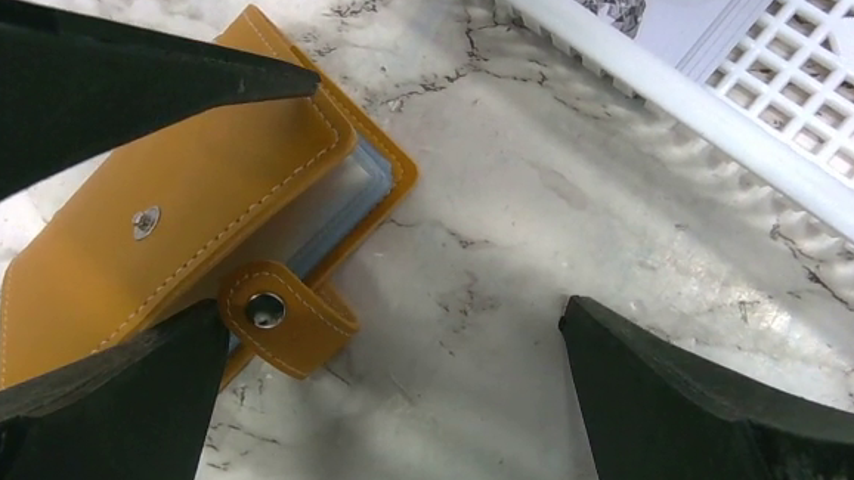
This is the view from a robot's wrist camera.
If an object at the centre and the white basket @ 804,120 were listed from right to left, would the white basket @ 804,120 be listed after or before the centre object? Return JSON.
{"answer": "before"}
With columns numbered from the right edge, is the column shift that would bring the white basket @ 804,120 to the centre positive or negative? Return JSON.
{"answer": "positive"}
